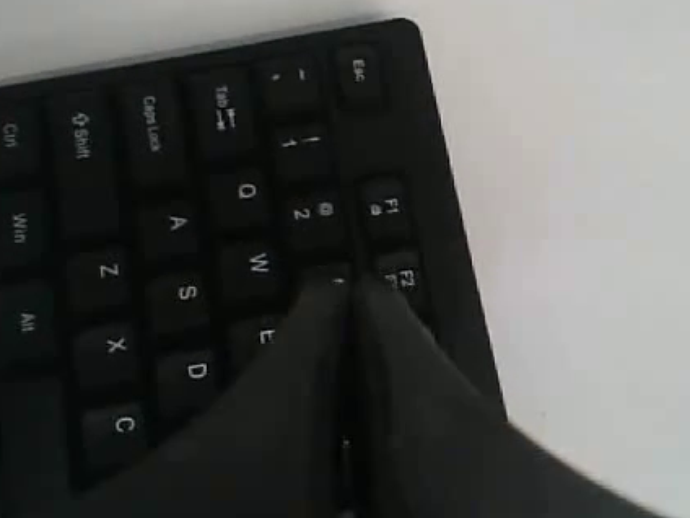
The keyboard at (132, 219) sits 208 mm from the camera.
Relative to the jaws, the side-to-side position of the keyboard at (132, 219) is 54 mm to the left.
